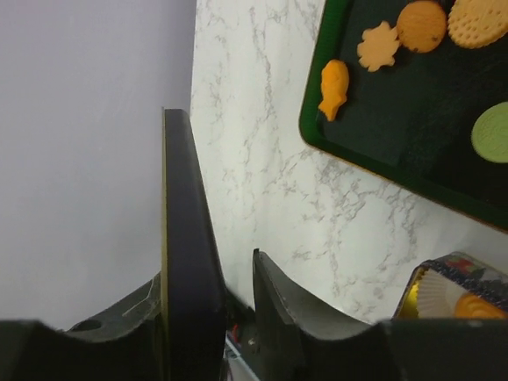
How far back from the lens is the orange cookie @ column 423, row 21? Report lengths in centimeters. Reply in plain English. The camera is 28.4 cm from the orange cookie @ column 423, row 21.
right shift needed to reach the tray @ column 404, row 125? Yes
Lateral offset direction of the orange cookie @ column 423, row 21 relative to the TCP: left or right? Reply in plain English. Right, I think.
